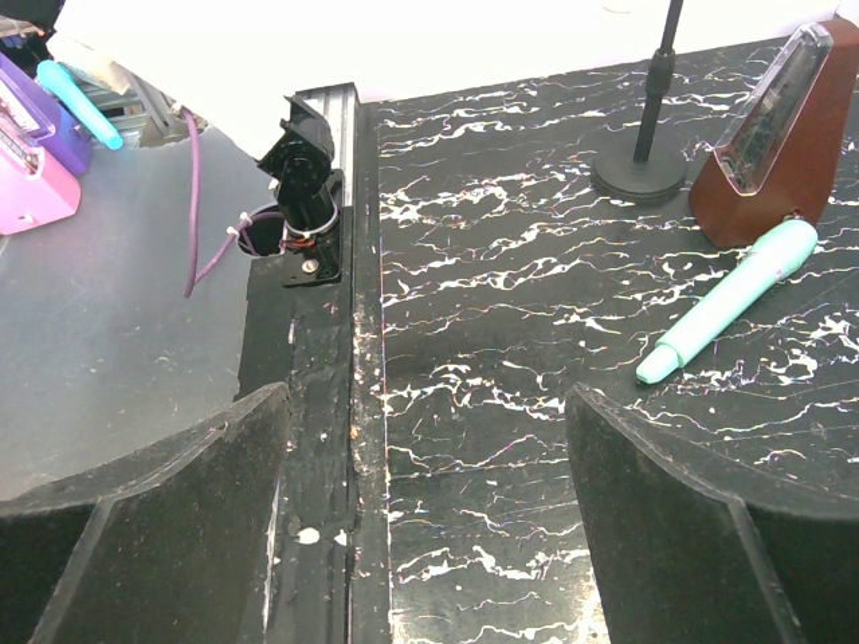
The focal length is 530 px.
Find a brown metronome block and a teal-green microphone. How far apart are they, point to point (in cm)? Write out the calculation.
Brown metronome block: pixel (779, 149), depth ~ 47.1 cm
Teal-green microphone: pixel (732, 302), depth ~ 48.0 cm
Difference in the image plane ~ 14.4 cm
Depth difference = 48.0 - 47.1 = 0.9 cm
Total distance = sqrt(difference in the image plane**2 + depth difference**2) = sqrt(14.4**2 + 0.9**2) = 14.4 cm
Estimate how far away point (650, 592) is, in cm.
9.1
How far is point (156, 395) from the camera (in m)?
0.547
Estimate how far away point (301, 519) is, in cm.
45.1
